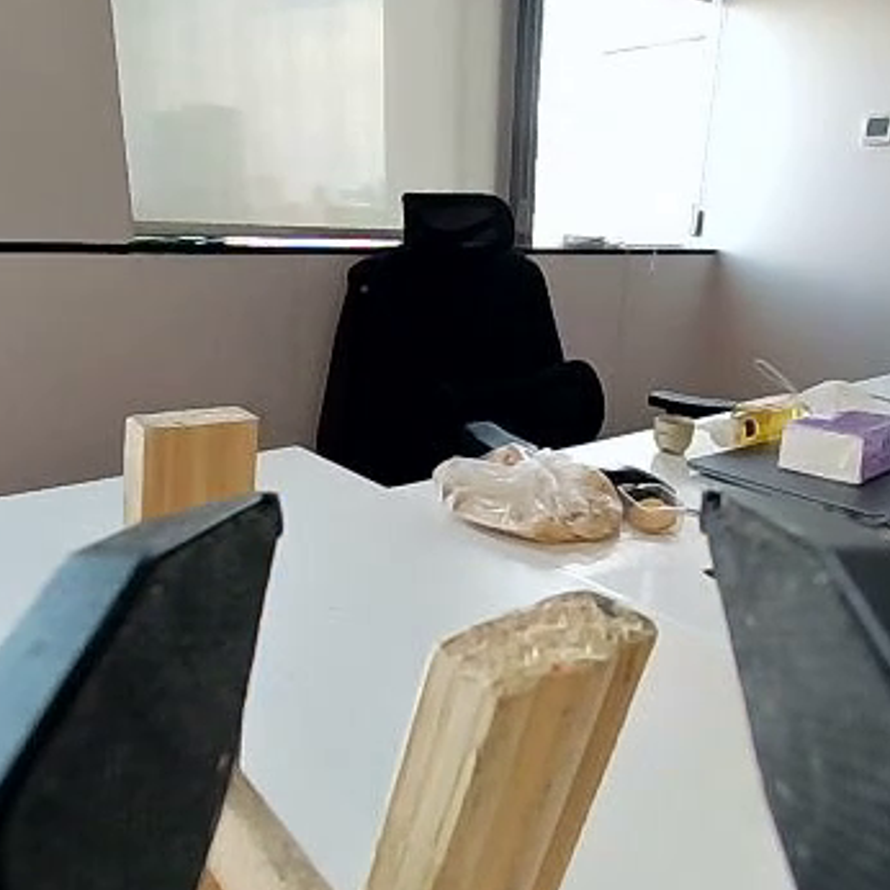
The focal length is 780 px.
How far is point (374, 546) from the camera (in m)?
0.71
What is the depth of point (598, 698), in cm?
12.4
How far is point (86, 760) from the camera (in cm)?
6.3
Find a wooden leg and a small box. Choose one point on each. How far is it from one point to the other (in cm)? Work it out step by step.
Wooden leg: at (526, 695), depth ≈ 11.4 cm
Small box: at (847, 446), depth ≈ 85.8 cm
Difference across the image ≈ 37.3 cm
Depth difference = 85.8 − 11.4 = 74.4 cm
Straight-line distance = √(difference across the image² + depth difference²) = √(37.3² + 74.4²) = 83.2 cm
